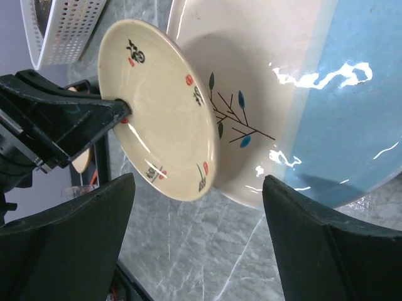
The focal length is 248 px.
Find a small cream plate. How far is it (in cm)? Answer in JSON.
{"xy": [158, 106], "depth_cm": 21.8}
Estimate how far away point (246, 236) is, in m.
0.254
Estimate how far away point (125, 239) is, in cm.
50.1
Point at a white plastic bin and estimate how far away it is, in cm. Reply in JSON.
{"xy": [63, 32], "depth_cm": 44.2}
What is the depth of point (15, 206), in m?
0.328
